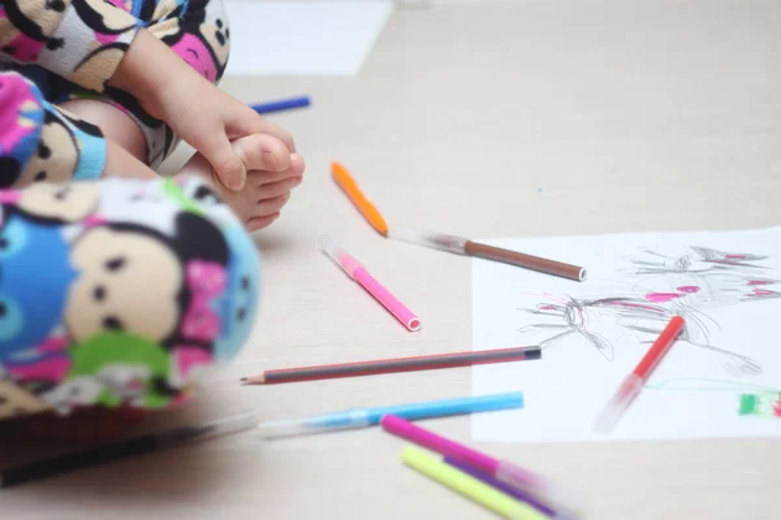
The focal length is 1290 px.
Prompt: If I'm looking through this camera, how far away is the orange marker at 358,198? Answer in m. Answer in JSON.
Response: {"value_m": 0.946}

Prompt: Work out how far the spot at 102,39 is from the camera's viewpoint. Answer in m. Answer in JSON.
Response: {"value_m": 0.831}

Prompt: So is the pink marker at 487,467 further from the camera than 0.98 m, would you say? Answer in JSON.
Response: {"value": false}

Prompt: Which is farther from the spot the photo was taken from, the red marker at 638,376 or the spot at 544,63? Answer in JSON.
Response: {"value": "spot at 544,63"}

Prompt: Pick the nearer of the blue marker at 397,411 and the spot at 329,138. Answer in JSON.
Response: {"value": "blue marker at 397,411"}

